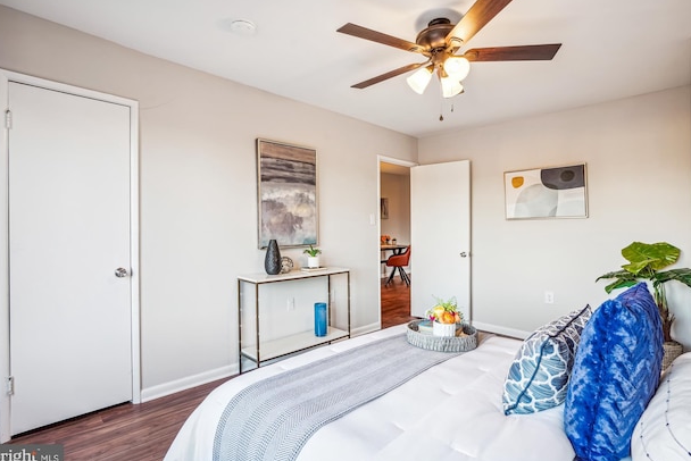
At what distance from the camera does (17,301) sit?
2021 millimetres

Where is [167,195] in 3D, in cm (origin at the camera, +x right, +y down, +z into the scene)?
(-127, -25, 257)

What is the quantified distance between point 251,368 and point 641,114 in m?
4.05

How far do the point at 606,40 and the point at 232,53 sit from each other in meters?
2.42

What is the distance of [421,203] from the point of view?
4.59 meters

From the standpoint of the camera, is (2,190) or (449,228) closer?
(2,190)

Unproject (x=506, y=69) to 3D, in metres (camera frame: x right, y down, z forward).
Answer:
(1.21, -1.21, 2.68)

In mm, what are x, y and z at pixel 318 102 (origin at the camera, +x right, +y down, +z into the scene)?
(-256, -1228, 3442)

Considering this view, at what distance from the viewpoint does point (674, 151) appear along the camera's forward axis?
9.95 ft

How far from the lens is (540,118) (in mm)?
3750

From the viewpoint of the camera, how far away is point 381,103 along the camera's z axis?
3467 mm

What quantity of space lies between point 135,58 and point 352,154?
2.15 metres

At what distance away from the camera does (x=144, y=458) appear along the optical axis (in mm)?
1894

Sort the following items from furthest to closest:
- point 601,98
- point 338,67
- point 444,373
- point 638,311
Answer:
point 601,98, point 338,67, point 444,373, point 638,311

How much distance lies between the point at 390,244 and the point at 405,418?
6702mm

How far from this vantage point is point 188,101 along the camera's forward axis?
2.68 metres

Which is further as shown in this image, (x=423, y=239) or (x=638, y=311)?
(x=423, y=239)

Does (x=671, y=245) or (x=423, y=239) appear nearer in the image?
(x=671, y=245)

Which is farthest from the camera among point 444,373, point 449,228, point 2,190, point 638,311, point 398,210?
point 398,210

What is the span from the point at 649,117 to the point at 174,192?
4023mm

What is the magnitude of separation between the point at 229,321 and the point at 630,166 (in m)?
3.79

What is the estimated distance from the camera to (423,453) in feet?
3.31

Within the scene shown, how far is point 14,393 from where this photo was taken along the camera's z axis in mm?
2021
